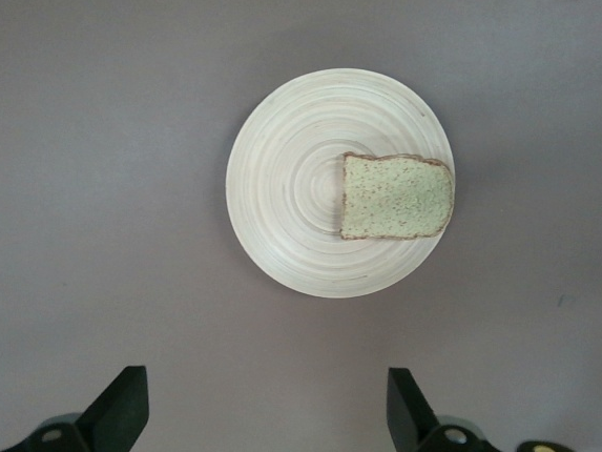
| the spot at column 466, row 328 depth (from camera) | 24.7 inches |
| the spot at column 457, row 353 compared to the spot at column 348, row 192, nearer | The spot at column 348, row 192 |
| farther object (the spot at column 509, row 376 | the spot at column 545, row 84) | The spot at column 509, row 376 |
